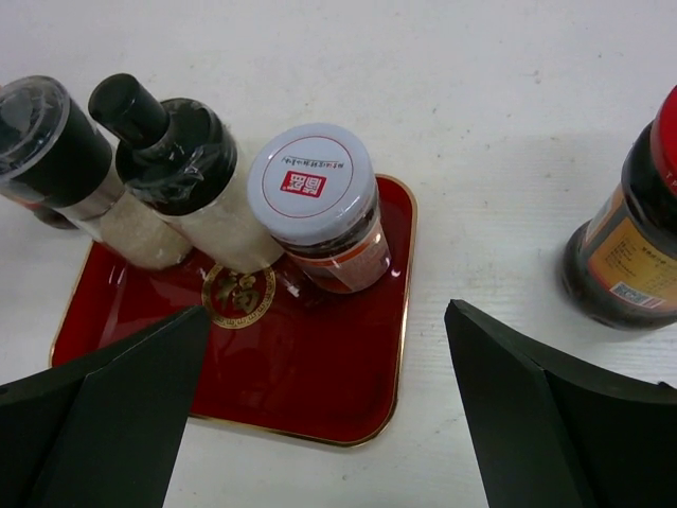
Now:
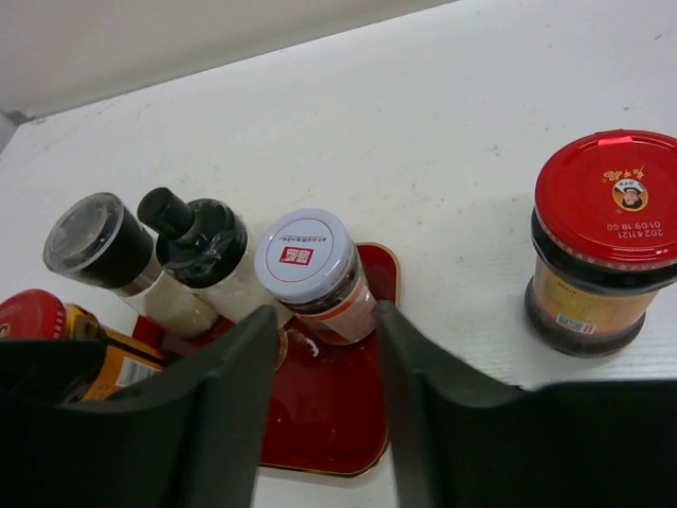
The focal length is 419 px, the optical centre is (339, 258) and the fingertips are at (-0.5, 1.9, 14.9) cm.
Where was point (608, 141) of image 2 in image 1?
out of view
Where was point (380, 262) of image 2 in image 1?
[393, 199]
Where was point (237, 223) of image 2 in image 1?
[225, 135]
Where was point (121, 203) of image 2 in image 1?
[66, 92]
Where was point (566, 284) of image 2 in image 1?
[655, 252]
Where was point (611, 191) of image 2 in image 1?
out of view
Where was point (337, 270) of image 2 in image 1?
[356, 208]
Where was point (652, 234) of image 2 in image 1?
out of view
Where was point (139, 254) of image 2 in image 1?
[92, 164]
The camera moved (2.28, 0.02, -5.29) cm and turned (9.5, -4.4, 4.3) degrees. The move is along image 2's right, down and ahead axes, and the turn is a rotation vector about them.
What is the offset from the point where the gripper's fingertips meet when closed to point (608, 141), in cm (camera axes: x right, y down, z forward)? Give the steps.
In image 1: out of view, so can't triangulate
Depth ≈ 17.9 cm
Right of the camera ≈ 11.7 cm
Down from the camera ≈ -5.1 cm
From the fingertips = (right, down, depth) − fingertips = (11.7, -5.1, 17.9) − (-0.5, 1.9, 14.9) = (12.2, -7.0, 3.0) cm
If I closed now, would that point be between the fingertips? no
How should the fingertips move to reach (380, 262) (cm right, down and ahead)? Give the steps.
In image 1: (393, 199)
Lens distortion: small
Without the rotation = (393, 199) rotated by (-9.5, 4.4, -4.3) degrees = (423, 263)
Shift in x = 423 − 380 = 43 px
Pixels from centre = 423 − 339 = 84 px
Depth = (focal length × move right − pixels from centre × move ahead) / shift = (419 × 2.28 − 84 × (-5.29)) / 43 = (955.32 − (-444.36)) / 43 = 1399.68 / 43 = 32.6 cm
Right of the camera = (x − centre x) × depth / focal length = (380 − 339) × 32.6 / 419 = 3.2 cm
Down from the camera = (y − centre y) × depth / focal length = (262 − 258) × 32.6 / 419 = 0.3 cm
From the fingertips = (right, down, depth) − fingertips = (3.2, 0.3, 32.6) − (-0.5, 1.9, 14.9) = (3.7, -1.6, 17.7) cm
If I closed now, would that point be between the fingertips? no
